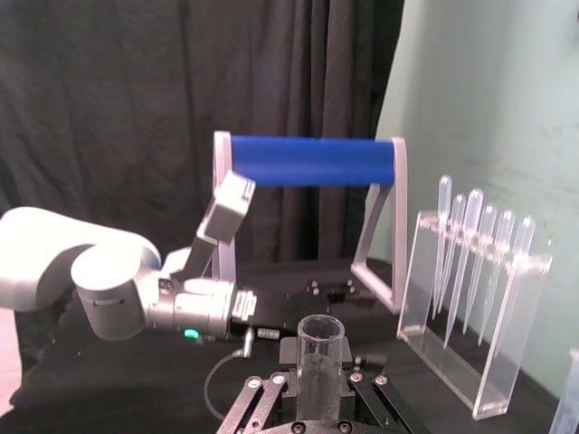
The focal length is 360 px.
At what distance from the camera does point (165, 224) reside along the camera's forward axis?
45.81 inches

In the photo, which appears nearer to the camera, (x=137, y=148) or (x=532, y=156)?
(x=532, y=156)

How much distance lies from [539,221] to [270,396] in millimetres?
783

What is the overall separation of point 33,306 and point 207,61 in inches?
35.27

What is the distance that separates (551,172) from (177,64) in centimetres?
97.8

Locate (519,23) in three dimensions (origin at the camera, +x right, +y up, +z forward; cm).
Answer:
(48.2, 42.4, 75.1)

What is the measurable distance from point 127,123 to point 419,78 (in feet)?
2.97

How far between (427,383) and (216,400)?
254 millimetres

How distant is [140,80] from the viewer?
3.397 ft

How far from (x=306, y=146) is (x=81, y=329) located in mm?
417

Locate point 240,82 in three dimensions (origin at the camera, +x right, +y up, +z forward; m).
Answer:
(-0.157, 0.418, 1.059)

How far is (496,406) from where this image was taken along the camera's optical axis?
0.39 meters

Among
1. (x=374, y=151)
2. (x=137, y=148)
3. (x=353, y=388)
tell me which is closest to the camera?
(x=353, y=388)

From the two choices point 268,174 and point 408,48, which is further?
point 408,48

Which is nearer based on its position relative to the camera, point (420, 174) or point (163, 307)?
point (163, 307)

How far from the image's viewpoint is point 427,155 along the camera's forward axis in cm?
108.2

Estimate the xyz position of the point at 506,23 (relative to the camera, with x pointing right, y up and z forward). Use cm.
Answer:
(47.4, 44.4, 78.4)

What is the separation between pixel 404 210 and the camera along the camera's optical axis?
1.874ft

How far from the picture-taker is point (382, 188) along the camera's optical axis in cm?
60.9

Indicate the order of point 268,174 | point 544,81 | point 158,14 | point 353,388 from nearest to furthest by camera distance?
1. point 353,388
2. point 268,174
3. point 544,81
4. point 158,14

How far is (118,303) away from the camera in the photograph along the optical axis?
32.1 cm

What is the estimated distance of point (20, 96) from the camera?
1.02 meters

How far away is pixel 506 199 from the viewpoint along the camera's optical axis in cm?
80.5
